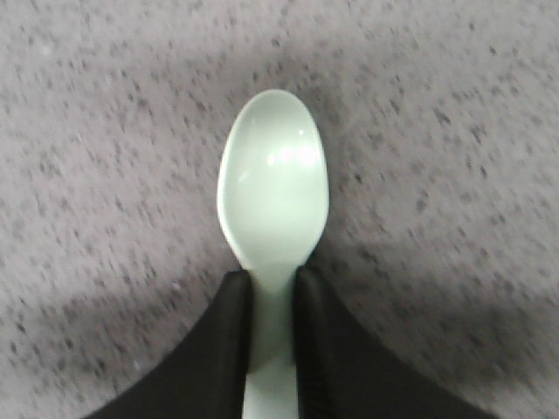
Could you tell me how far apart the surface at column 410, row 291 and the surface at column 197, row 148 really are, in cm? approx. 8.1 centimeters
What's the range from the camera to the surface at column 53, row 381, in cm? approx. 13.8 centimeters
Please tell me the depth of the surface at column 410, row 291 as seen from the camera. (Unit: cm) approx. 13.5 centimeters
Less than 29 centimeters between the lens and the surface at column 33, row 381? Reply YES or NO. YES
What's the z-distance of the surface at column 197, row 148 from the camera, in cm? approx. 14.0 centimeters
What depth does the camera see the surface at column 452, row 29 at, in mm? approx. 141 millimeters
